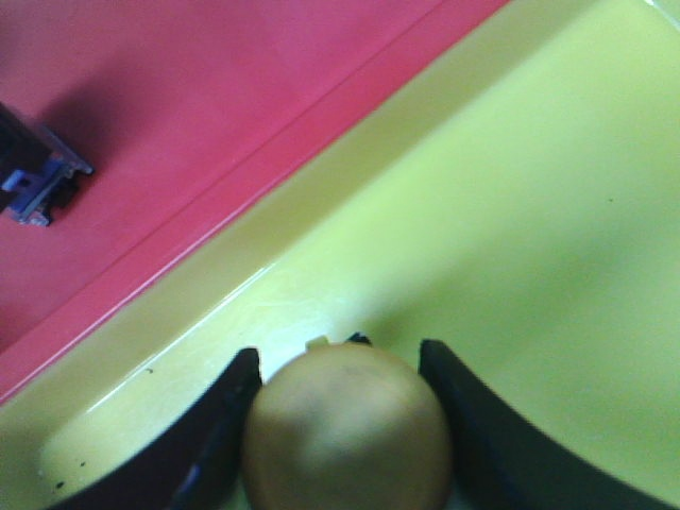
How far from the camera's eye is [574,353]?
0.18 metres

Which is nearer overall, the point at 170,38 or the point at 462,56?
the point at 462,56

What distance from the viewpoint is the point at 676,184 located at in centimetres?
18.2

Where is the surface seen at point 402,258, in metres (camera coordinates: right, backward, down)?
(0.024, -0.191, 0.006)

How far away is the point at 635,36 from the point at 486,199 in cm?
8.0

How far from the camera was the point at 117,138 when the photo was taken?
21.2cm

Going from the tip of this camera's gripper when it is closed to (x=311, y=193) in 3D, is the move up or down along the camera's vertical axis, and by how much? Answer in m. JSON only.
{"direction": "up", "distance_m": 0.049}

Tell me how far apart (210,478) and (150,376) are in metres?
0.14

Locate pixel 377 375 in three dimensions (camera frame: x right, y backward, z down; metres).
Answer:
(0.007, -0.092, 0.023)

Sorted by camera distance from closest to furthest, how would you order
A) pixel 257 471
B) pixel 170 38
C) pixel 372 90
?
1. pixel 257 471
2. pixel 372 90
3. pixel 170 38

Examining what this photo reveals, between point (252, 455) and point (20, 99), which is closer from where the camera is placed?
point (252, 455)

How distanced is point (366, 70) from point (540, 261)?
8.9 centimetres

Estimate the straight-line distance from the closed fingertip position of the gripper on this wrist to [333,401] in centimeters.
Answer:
2.7

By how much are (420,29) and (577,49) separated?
6.4cm

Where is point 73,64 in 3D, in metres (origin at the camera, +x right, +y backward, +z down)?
(-0.109, -0.220, -0.074)

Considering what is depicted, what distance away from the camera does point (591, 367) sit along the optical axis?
0.18 metres

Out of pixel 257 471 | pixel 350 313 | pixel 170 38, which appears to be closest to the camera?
pixel 257 471

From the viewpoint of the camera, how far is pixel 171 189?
205 millimetres

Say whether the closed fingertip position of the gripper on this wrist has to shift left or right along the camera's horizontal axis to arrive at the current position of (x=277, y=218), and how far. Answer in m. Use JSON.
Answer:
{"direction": "left", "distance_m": 0.024}

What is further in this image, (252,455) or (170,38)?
(170,38)

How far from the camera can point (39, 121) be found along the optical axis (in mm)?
215

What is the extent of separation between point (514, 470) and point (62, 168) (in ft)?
0.61

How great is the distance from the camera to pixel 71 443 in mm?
196

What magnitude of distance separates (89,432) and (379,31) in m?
0.19

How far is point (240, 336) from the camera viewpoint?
195mm

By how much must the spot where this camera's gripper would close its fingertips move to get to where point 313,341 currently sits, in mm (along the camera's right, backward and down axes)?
(-11, -70, 3)

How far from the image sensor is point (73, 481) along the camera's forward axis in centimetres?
19.3
